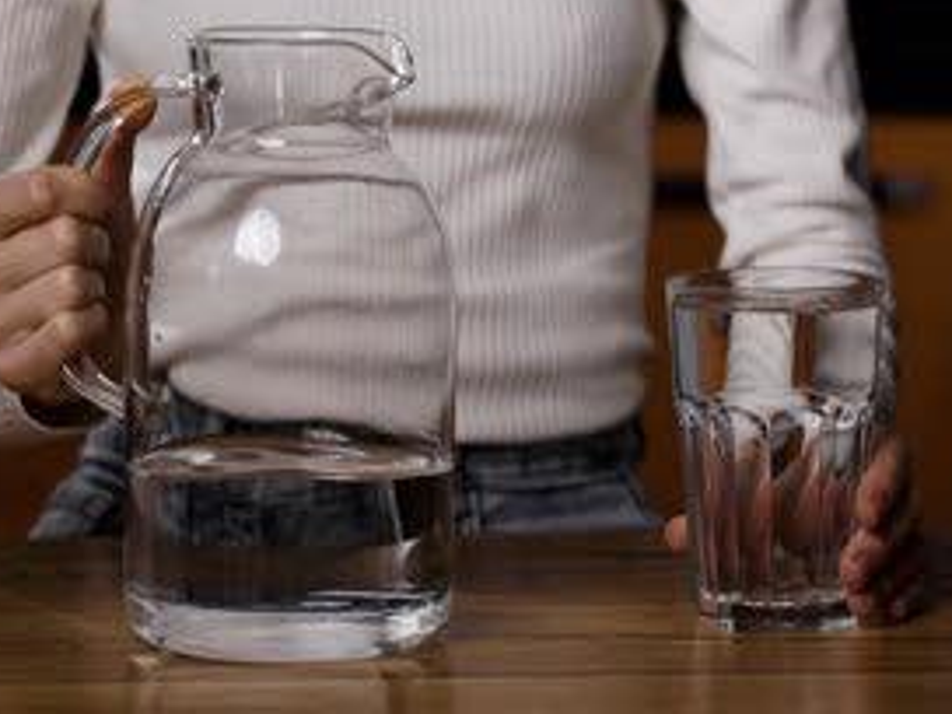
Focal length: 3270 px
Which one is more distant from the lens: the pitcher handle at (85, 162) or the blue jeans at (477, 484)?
blue jeans
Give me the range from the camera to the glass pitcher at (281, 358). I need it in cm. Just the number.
119.3
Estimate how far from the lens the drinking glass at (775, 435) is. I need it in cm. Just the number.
129.3
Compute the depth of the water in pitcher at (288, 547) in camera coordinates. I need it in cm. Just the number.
118.4
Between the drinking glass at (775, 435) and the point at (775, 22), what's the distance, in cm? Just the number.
54.2
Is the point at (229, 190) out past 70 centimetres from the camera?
Yes.
